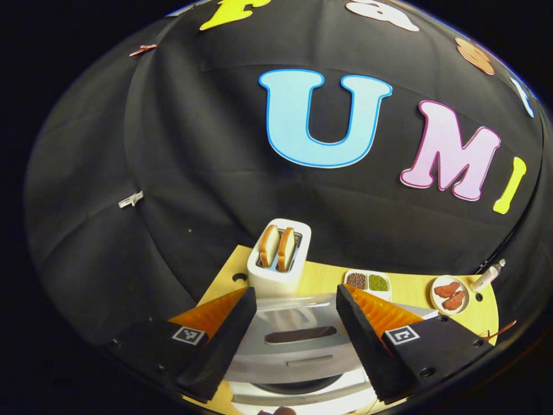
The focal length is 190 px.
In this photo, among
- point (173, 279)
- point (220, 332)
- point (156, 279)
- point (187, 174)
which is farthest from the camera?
point (173, 279)

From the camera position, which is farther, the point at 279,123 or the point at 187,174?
the point at 187,174

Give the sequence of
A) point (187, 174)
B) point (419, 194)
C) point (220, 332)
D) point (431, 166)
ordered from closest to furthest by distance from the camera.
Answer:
point (220, 332) < point (431, 166) < point (419, 194) < point (187, 174)

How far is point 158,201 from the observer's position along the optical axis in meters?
0.62

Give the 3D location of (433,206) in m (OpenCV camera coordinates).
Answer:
(0.478, -0.007, 0.414)

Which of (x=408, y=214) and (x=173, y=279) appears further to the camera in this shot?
(x=173, y=279)

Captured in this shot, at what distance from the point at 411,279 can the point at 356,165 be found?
512mm

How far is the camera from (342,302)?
0.425 feet

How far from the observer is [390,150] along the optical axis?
391 mm

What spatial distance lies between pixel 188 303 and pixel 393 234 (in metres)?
1.10

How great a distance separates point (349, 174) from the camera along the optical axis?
46.4 centimetres

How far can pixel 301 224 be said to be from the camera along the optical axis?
53.6cm

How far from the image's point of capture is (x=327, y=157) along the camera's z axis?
17.95 inches

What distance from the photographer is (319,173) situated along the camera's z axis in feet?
1.60

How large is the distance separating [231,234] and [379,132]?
0.63 m

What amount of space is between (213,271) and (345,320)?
88.2cm

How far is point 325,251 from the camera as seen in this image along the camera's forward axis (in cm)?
61.3

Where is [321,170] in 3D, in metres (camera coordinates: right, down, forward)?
(0.120, -0.116, 0.482)

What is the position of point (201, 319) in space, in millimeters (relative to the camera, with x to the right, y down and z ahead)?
(-52, 83, 93)

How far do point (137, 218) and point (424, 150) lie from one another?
39.20 inches

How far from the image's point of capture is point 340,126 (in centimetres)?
40.2

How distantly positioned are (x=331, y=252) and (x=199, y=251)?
1.889 ft

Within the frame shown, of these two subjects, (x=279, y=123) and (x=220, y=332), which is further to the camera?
(x=279, y=123)
